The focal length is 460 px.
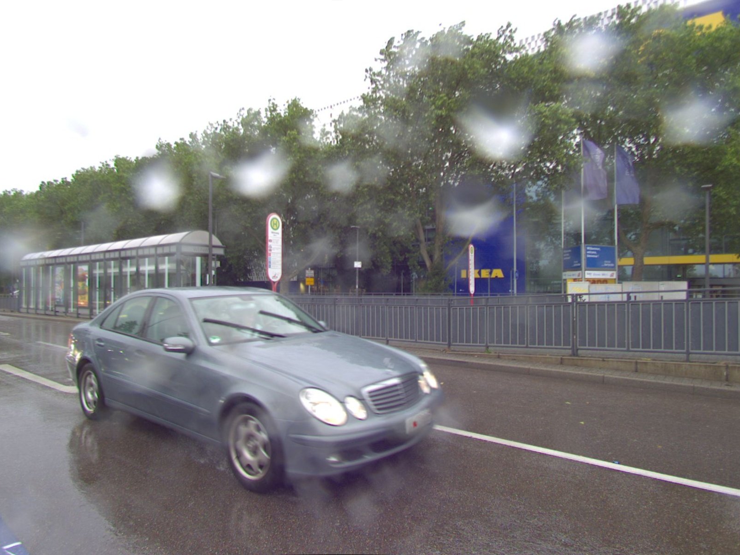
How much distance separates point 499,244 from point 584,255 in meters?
29.6

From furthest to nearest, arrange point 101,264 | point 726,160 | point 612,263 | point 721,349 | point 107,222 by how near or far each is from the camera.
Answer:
point 107,222
point 612,263
point 726,160
point 101,264
point 721,349

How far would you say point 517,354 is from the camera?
7.95m

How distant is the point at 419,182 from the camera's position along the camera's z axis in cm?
3462

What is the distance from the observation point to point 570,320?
7.43 meters

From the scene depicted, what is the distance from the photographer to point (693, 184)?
94.0 ft

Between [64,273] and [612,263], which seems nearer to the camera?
[64,273]

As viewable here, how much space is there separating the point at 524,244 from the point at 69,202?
6625 cm

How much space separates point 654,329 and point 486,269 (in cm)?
5462

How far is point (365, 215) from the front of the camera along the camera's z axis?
34.6 meters

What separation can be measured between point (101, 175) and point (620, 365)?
2750 inches

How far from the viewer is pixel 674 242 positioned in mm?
48765

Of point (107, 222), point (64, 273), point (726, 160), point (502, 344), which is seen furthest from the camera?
point (107, 222)

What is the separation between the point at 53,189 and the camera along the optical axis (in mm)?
57702

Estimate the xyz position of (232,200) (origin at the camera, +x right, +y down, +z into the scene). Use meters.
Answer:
(-12.37, -6.76, 40.82)

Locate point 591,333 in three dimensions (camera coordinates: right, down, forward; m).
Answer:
(3.35, 0.82, 7.25)

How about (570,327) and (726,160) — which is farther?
(726,160)

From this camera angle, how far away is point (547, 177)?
28.0m

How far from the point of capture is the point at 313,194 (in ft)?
148

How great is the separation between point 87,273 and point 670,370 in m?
20.1

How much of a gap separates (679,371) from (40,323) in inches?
895

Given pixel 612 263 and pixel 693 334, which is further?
pixel 612 263

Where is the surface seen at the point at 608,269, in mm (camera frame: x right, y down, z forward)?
(15503, -487, 31258)
